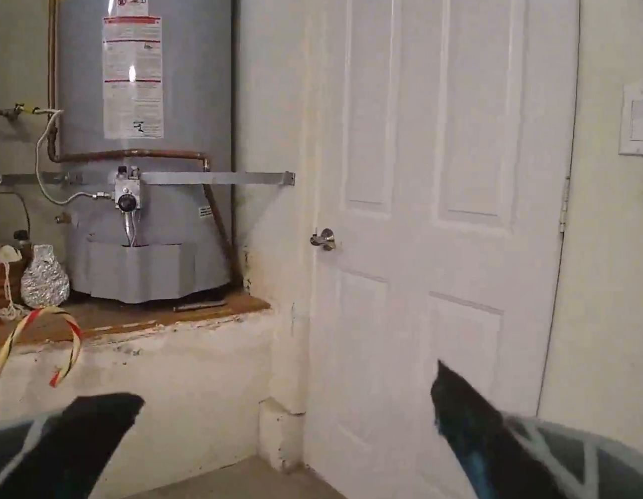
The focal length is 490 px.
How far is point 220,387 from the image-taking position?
165.9 cm

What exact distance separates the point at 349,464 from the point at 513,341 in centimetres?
77.9

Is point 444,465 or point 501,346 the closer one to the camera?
point 501,346

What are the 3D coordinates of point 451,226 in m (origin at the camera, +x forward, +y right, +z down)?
(1.177, 0.314, -0.058)

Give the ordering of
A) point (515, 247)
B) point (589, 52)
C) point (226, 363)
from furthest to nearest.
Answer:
1. point (226, 363)
2. point (515, 247)
3. point (589, 52)

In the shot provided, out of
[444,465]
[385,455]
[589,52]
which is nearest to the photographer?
[589,52]

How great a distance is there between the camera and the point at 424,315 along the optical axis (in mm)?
1263

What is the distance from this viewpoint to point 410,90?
125.2cm

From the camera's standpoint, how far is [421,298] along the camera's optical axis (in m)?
1.265

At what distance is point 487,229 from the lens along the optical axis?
1097 millimetres

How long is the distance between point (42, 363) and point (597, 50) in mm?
1492

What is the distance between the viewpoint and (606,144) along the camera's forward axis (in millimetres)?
850

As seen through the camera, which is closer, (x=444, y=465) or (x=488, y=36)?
(x=488, y=36)

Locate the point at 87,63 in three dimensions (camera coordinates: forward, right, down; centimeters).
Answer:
(145.8, -73.5, -60.0)

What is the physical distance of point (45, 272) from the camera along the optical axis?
5.043 feet

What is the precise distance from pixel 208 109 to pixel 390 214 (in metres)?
0.766

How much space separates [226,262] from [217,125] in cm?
49.6

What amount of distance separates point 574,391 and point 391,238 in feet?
1.972

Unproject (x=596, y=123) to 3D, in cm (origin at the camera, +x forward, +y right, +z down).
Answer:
(86.5, 49.9, -23.1)

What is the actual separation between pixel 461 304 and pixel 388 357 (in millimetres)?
307

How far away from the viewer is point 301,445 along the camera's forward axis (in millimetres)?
1751

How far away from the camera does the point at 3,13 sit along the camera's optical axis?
165.3cm

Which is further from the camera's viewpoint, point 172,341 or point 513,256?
point 172,341
